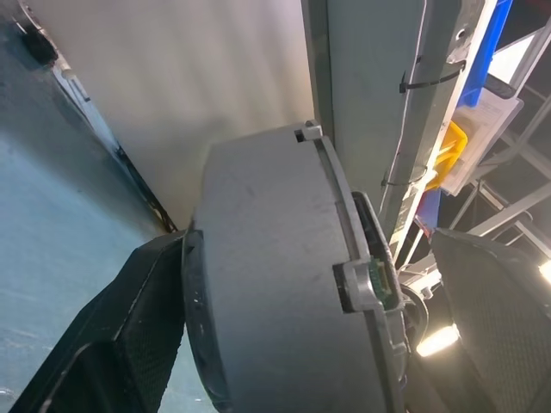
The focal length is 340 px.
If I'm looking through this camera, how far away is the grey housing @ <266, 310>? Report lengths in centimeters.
6.7 centimeters.
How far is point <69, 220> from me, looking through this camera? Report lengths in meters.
0.361 meters.
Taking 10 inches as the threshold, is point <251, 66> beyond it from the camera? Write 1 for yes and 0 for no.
1
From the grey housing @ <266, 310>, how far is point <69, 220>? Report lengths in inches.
14.6 inches.
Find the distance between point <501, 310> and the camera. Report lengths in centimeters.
7.0 centimeters.
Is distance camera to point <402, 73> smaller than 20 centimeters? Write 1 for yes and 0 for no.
0
